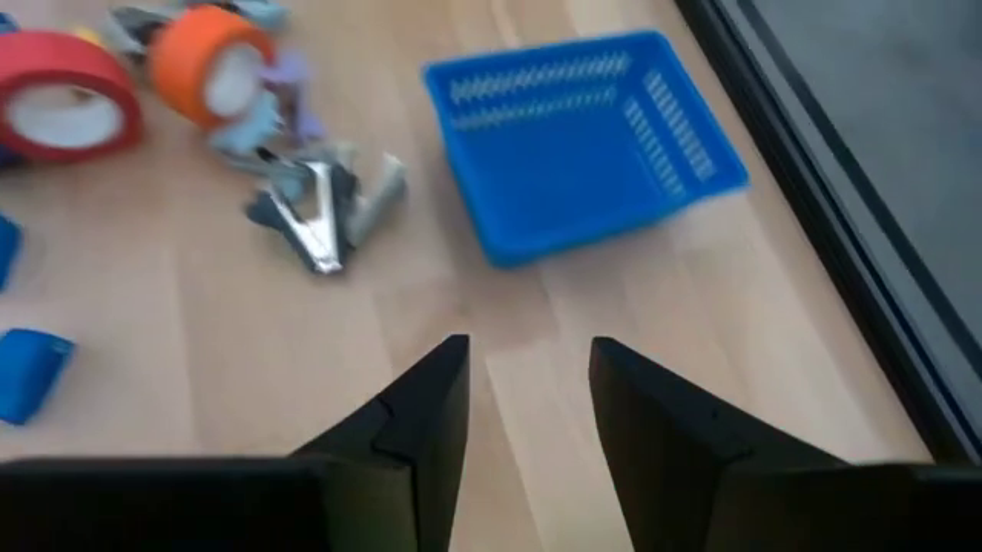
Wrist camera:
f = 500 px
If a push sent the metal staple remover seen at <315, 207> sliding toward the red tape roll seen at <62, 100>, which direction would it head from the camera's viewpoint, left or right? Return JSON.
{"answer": "left"}
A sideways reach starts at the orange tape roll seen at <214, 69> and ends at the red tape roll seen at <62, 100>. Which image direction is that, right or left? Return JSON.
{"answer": "left"}
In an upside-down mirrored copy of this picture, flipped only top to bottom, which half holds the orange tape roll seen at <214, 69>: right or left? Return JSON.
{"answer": "left"}
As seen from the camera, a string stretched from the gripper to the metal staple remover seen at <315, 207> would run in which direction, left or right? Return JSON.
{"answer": "left"}
